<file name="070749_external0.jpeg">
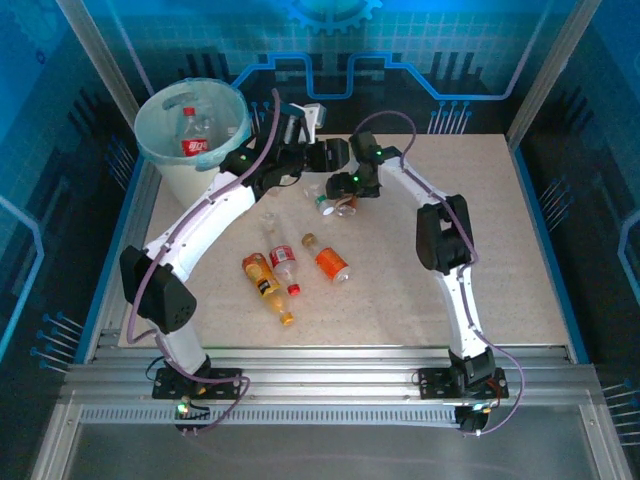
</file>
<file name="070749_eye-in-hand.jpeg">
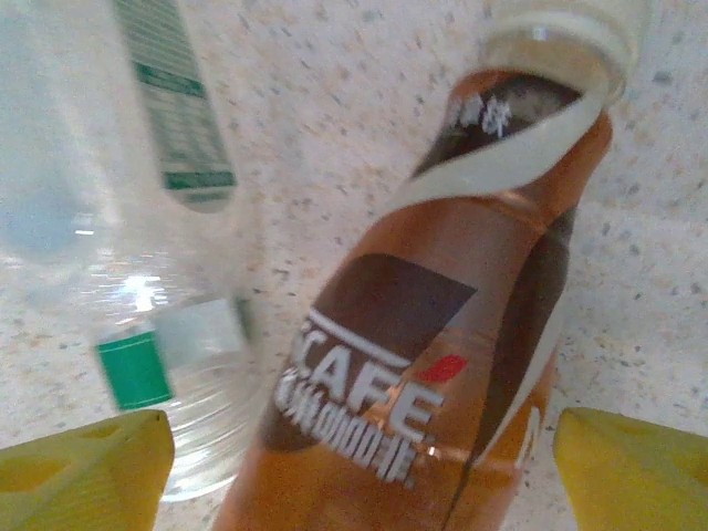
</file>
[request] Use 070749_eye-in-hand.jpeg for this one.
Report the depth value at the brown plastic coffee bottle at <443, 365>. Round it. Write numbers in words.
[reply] three inches
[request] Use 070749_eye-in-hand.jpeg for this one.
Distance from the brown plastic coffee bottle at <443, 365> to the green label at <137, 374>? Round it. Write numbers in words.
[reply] three inches
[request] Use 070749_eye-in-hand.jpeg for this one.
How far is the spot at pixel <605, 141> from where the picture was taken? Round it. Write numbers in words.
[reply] four inches
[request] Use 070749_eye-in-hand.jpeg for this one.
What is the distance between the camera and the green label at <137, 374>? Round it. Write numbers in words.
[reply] four inches
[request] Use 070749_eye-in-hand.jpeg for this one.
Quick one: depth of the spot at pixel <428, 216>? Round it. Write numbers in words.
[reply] three inches
